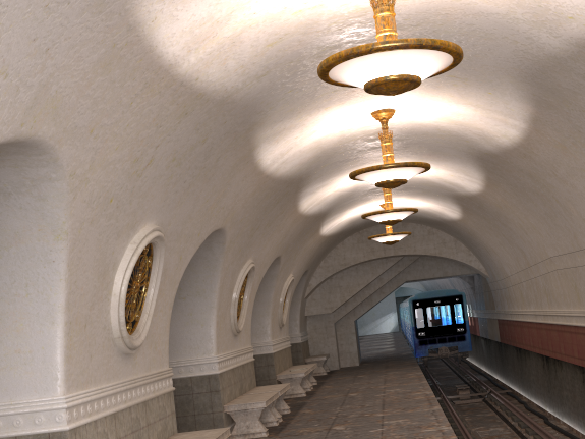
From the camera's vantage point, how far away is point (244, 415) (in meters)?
12.9

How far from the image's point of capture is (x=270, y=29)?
7098mm

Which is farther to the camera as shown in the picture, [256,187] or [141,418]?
[256,187]

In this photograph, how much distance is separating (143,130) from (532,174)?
6951mm

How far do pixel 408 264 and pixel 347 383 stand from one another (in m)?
6.80

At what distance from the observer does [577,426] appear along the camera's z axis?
1599 cm

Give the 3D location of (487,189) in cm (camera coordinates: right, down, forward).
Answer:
(339, -52, 1548)

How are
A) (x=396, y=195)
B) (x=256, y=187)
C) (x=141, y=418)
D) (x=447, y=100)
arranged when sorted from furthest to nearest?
(x=396, y=195)
(x=256, y=187)
(x=447, y=100)
(x=141, y=418)

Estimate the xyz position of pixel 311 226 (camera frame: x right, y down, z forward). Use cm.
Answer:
(40, 15, 1854)

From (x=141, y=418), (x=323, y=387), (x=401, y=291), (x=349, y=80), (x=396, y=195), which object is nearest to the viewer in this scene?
(x=349, y=80)

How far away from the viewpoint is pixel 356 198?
18.4 m

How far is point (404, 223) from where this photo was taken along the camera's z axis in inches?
994

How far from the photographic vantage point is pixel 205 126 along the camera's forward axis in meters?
8.25

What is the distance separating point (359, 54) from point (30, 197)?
248 cm

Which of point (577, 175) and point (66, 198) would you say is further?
point (577, 175)

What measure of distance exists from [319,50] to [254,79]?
0.63 m

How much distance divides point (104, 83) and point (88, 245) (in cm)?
167

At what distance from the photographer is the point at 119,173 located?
7177 millimetres

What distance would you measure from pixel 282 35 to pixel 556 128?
3913 mm

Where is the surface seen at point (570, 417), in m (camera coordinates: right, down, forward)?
(5.26, 3.74, 16.59)

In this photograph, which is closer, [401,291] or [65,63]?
[65,63]

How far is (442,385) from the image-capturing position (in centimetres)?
2984

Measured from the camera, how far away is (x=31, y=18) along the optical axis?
4739 millimetres
